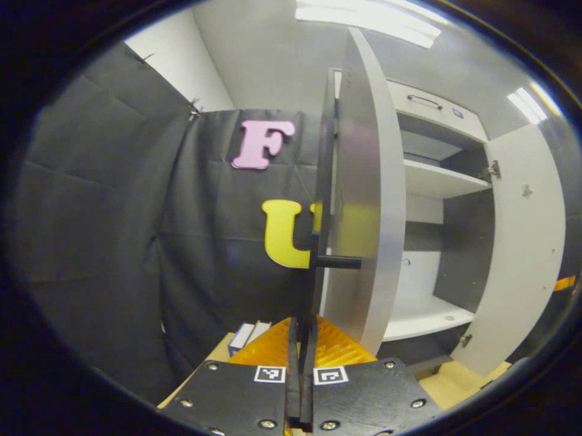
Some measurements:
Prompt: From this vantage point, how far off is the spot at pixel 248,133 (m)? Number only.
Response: 0.694

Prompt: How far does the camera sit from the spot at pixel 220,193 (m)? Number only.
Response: 0.667

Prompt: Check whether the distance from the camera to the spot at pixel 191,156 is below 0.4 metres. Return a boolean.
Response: false

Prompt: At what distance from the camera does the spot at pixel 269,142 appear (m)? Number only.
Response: 0.687

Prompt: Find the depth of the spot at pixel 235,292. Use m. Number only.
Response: 0.636

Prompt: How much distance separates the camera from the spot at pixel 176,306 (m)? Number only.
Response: 0.634

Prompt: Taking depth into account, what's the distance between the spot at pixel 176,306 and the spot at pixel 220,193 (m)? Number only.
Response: 0.570

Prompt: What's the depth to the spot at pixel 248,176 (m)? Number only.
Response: 0.671

